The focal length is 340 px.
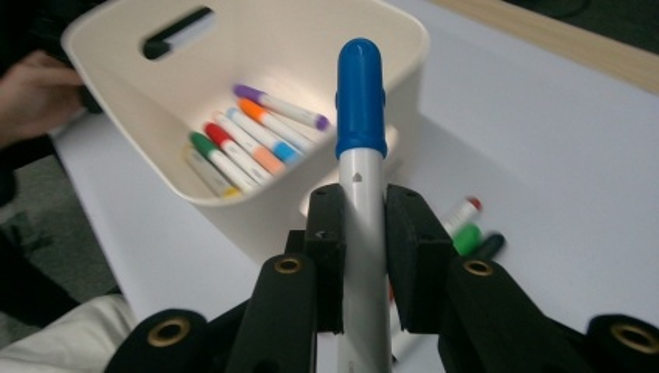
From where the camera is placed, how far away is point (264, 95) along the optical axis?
0.39 metres

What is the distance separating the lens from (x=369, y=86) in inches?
4.85

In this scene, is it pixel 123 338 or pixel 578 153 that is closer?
pixel 578 153

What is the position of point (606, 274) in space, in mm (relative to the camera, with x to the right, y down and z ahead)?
(210, 66, 254)

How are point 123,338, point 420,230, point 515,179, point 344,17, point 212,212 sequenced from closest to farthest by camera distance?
1. point 420,230
2. point 212,212
3. point 344,17
4. point 515,179
5. point 123,338

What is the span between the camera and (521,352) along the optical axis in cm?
4.7

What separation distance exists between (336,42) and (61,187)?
59.89 inches

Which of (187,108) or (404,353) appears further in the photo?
(187,108)

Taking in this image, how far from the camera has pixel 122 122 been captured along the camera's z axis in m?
0.21

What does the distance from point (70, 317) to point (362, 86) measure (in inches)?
17.72

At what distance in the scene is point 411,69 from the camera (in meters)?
0.19

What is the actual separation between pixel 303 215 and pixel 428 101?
23.5cm

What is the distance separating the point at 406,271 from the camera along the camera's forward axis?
77 mm

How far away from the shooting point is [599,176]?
29.6cm

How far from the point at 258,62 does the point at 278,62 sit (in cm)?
2.5

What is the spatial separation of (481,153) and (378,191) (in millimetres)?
265

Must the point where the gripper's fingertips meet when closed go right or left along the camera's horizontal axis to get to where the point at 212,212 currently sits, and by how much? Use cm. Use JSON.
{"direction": "left", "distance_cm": 6.7}

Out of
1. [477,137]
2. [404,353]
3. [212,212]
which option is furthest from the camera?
[477,137]

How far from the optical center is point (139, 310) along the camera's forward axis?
11.58 inches

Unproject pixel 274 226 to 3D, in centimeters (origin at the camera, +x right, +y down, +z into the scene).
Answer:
(-3.2, 2.3, 19.7)

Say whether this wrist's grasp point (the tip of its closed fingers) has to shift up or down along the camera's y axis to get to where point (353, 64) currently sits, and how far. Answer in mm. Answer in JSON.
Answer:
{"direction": "up", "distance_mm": 54}

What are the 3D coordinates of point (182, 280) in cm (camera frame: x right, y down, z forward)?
(-13.2, 8.5, 30.4)

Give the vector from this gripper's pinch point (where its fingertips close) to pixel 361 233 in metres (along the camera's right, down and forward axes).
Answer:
(0.000, 0.006, -0.019)

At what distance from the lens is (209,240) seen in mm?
322

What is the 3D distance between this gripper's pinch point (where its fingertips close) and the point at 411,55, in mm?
160

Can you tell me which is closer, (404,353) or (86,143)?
(404,353)

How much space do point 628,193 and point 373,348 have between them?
12.43 inches
